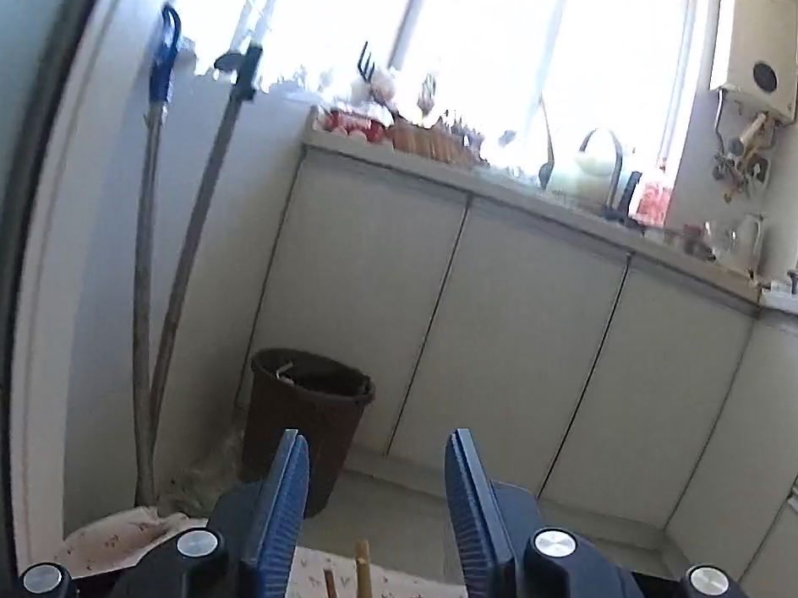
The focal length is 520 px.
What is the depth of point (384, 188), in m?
1.158
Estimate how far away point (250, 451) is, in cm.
102.4
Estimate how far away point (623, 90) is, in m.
1.648
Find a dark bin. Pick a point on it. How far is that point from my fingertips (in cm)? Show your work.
Where the fingertips would meet: at (378, 452), depth ≈ 13.1 cm
Dark bin: at (305, 392), depth ≈ 94.0 cm
Forward = object depth - fingertip depth = 94.0 - 13.1 = 80.9 cm
Right of the fingertips ≈ -13.4 cm
Down from the fingertips ≈ 10.3 cm
Straight-line distance = √(forward² + right² + down²) = √(80.9² + (-13.4)² + 10.3²) = 82.6 cm
